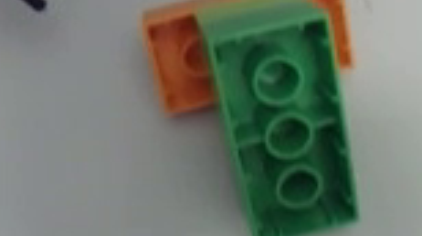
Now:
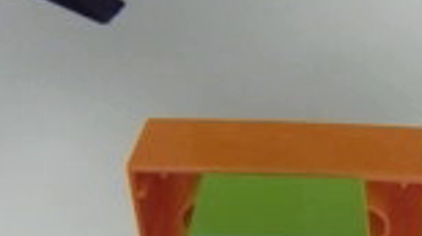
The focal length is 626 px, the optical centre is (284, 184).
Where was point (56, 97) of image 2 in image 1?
out of view
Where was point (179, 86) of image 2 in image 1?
[62, 0]
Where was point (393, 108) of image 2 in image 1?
hidden
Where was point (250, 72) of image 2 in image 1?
out of view
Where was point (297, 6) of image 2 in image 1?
out of view
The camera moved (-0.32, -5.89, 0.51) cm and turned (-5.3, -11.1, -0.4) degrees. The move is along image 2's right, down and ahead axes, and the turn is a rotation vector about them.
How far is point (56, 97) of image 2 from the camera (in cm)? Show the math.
Same point in image 1: out of view, so can't triangulate
Estimated depth ≈ 24.0 cm
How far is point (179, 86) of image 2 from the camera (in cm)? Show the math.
Same point in image 1: (62, 0)
Lens distortion: too large to triangulate
Estimated depth ≈ 23.0 cm
